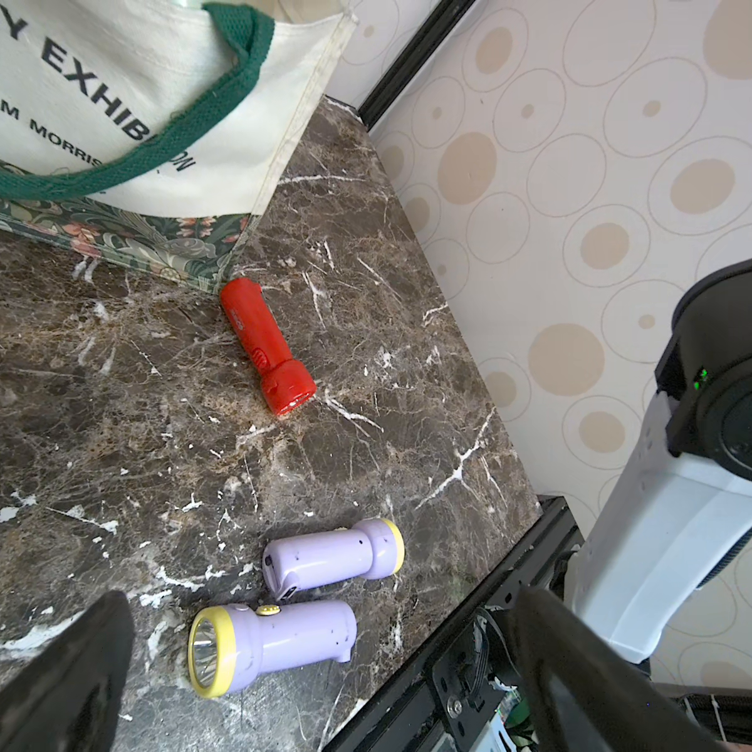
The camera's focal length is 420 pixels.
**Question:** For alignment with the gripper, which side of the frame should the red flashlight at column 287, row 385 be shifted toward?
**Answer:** right

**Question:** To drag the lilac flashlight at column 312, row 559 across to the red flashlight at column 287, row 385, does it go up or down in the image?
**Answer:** up

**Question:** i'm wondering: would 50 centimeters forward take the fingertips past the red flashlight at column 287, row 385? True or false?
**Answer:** true

